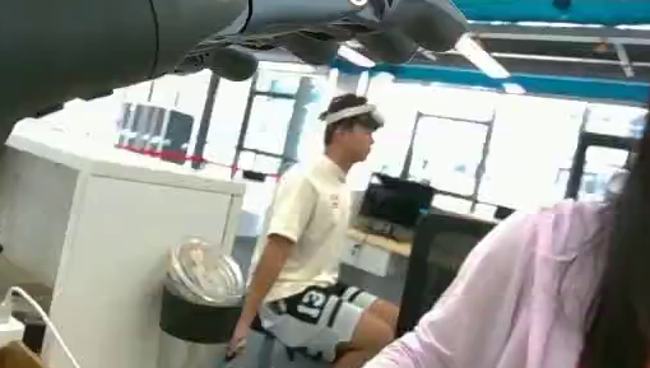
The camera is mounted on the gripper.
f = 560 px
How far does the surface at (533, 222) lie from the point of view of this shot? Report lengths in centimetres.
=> About 68.3 cm.
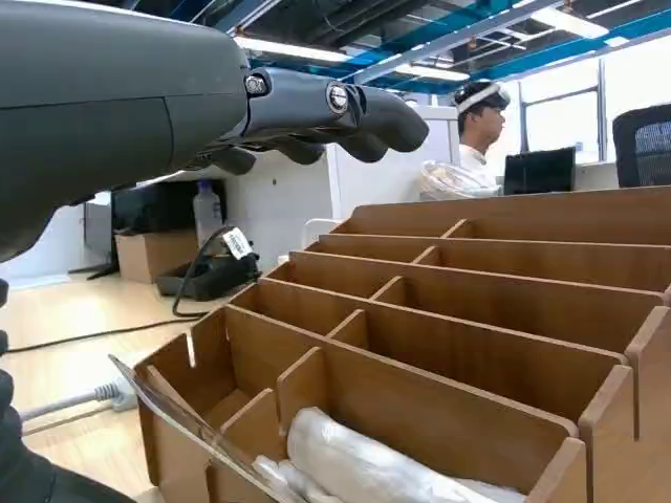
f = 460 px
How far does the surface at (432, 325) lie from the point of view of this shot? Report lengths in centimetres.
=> About 16.5 cm.
